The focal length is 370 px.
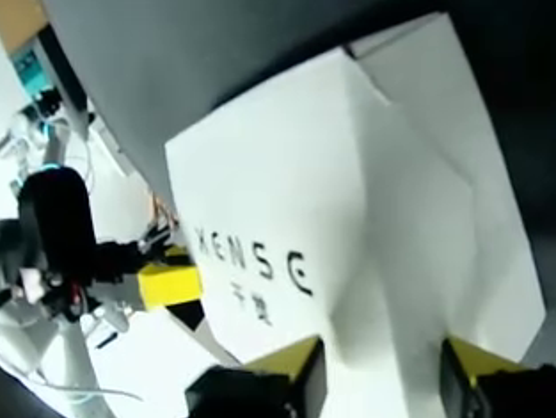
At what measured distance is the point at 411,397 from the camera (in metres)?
0.094

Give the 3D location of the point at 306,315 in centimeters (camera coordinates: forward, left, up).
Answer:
(12.3, -0.9, -3.6)

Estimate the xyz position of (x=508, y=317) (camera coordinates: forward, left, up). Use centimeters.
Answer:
(11.3, -8.2, -4.2)

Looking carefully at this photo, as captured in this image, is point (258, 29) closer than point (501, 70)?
No

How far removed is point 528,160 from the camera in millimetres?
96

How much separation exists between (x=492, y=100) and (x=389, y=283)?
6.2 cm

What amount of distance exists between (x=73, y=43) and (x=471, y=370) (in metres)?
0.668

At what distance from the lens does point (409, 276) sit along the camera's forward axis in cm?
8.8

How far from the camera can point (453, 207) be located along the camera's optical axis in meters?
0.092

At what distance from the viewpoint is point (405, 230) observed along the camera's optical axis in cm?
8.5

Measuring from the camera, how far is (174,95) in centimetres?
28.9

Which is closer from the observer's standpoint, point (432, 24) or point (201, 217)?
point (432, 24)

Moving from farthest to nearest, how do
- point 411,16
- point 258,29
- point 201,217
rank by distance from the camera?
point 201,217 → point 258,29 → point 411,16

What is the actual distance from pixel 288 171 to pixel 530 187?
0.079 metres

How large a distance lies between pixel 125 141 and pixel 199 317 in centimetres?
165.3

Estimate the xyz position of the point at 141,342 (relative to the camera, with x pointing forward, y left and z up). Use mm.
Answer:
(3073, 1295, -1171)

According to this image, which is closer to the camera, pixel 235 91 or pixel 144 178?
pixel 235 91

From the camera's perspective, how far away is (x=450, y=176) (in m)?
0.090

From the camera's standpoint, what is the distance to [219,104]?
0.237m

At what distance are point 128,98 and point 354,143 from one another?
0.417 meters

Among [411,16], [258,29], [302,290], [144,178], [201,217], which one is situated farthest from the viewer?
[144,178]

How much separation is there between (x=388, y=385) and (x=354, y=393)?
0.023 m

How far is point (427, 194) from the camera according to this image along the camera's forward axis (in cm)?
8.6
